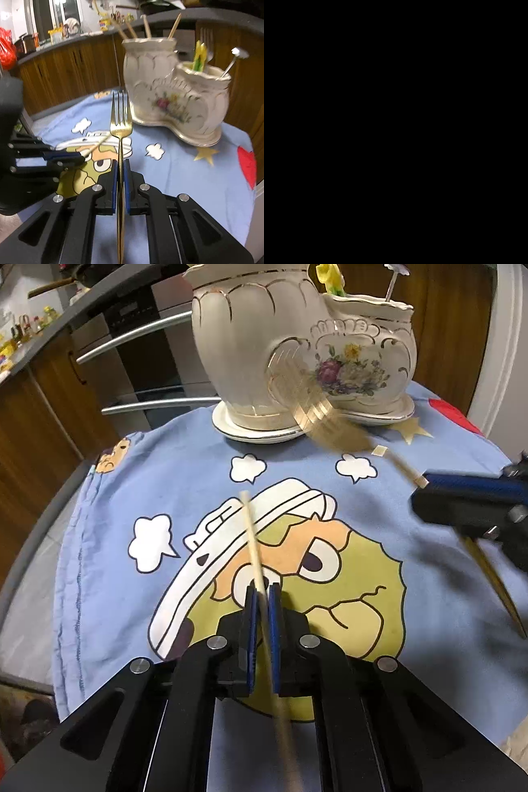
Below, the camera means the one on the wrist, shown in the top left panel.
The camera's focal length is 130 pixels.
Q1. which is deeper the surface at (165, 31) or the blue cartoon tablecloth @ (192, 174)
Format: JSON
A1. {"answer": "surface at (165, 31)"}

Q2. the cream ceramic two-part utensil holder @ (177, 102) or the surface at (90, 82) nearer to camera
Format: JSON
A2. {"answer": "cream ceramic two-part utensil holder @ (177, 102)"}

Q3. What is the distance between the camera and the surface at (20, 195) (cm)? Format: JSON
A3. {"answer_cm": 6.4}

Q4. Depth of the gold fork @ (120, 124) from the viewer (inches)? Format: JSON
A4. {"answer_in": 5.9}

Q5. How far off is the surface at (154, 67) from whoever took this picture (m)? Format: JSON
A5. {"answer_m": 0.146}

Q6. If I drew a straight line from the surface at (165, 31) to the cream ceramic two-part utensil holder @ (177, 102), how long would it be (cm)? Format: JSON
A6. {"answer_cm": 50.8}

